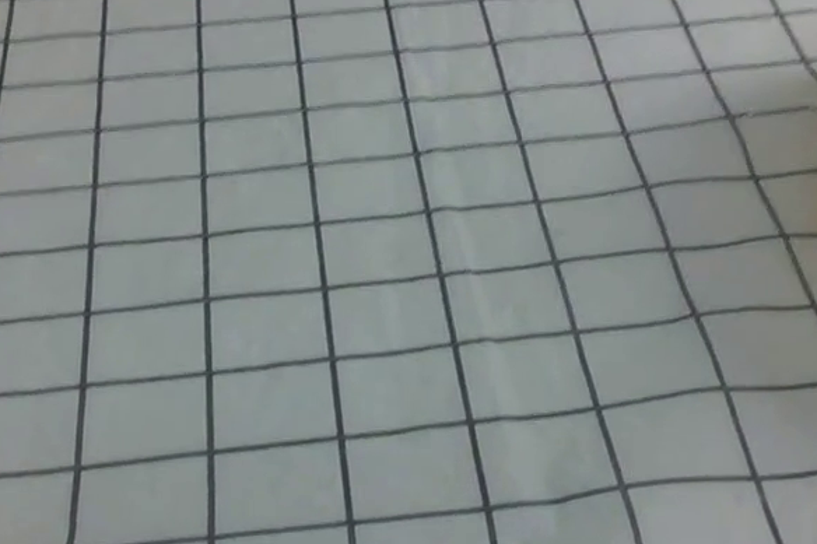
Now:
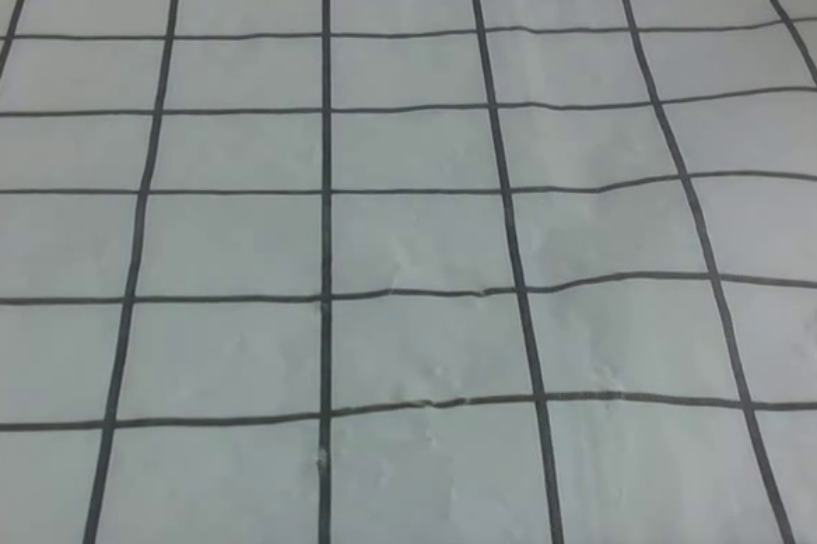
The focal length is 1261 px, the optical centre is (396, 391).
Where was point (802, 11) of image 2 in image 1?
[707, 305]
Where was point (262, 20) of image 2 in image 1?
[282, 353]
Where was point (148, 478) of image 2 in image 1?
out of view
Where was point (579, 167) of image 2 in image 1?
[543, 482]
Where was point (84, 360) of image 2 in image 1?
out of view
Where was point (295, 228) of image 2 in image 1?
out of view
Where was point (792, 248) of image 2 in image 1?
out of view
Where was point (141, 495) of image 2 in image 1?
out of view
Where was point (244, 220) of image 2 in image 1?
out of view
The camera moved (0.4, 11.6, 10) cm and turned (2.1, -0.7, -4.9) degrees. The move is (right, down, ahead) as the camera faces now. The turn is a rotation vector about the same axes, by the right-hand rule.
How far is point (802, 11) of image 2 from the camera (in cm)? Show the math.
Same point in image 1: (707, 305)
Lens distortion: small
With the camera's turn undone = (707, 305) rotated by (-2.1, 0.7, 4.9) degrees = (727, 379)
Disparity in y = 379 − 11 = 368 px
Pixels from centre = 379 − 391 = -12 px
Depth = (focal length × move down − pixels from centre × move ahead) ÷ disparity = (1261 × 11.6 − (-12) × 10) ÷ 368 = (14627.6 − (-120)) ÷ 368 = 14747.6 ÷ 368 = 40.1 cm
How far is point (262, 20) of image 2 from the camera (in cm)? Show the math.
Same point in image 1: (282, 353)
Lens distortion: small
With the camera's turn undone = (282, 353) rotated by (-2.1, 0.7, 4.9) degrees = (299, 390)
Disparity in y = 390 − 20 = 370 px
Pixels from centre = 390 − 391 = -1 px
Depth = (focal length × move down − pixels from centre × move ahead) ÷ disparity = (1261 × 11.6 − (-1) × 10) ÷ 370 = (14627.6 − (-10)) ÷ 370 = 14637.6 ÷ 370 = 39.6 cm
